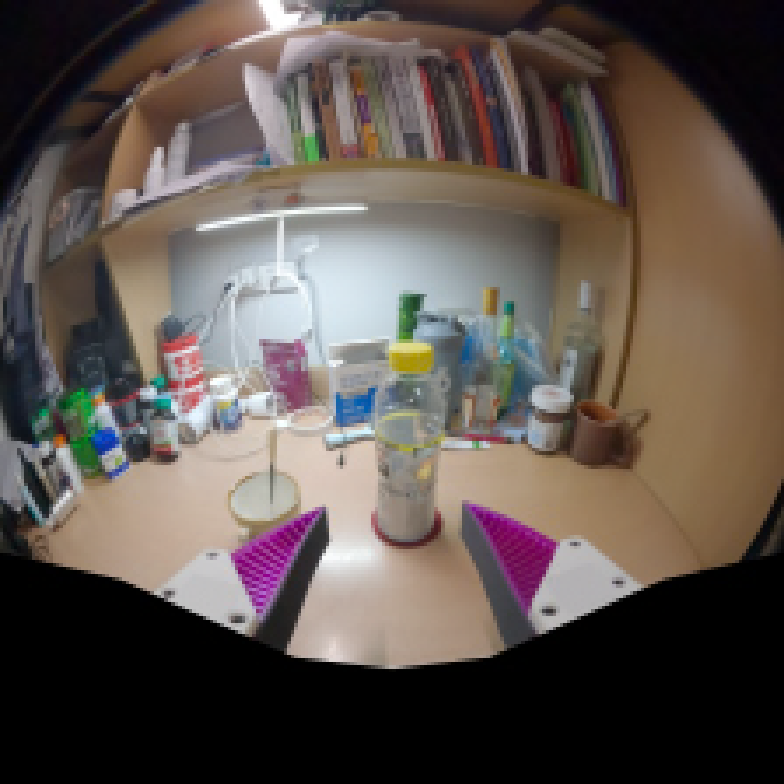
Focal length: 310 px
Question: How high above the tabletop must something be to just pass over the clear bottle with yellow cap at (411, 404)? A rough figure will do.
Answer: 24 centimeters.

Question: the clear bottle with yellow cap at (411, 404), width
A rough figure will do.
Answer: 6 centimeters.

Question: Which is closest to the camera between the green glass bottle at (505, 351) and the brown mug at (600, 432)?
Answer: The brown mug.

